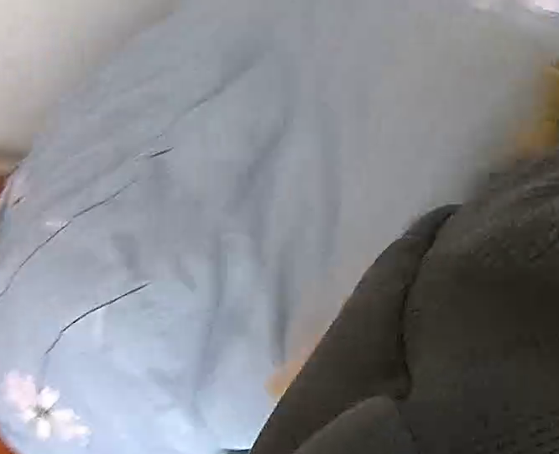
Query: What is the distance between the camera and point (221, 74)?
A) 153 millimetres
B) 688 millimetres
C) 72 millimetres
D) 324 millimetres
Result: B
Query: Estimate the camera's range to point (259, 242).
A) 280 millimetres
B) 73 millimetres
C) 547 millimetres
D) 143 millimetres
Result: C
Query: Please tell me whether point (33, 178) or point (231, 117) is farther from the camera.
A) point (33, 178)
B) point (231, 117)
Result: A
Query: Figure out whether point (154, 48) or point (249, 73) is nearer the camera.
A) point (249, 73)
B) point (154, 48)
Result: A
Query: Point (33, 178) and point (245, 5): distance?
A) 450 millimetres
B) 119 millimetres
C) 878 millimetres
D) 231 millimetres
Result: A
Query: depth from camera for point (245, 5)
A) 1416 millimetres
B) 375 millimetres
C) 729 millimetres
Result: C
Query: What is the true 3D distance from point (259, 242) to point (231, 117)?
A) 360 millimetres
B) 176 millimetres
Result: B
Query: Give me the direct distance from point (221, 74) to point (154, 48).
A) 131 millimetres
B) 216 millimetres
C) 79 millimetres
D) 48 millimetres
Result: B
